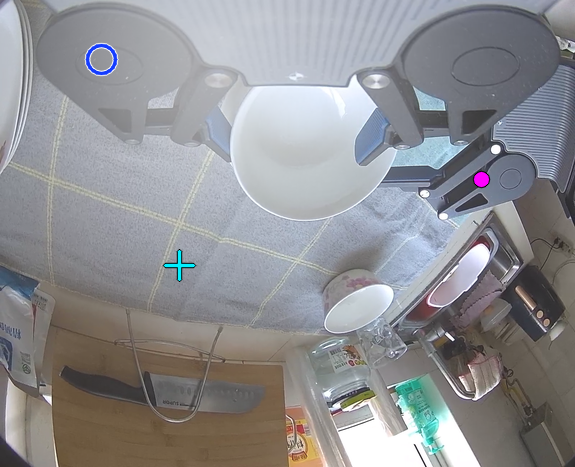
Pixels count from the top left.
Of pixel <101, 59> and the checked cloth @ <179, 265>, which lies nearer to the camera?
It's pixel <101, 59>.
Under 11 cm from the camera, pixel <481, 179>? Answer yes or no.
No
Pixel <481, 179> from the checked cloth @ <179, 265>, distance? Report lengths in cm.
Roughly 30.9 cm.
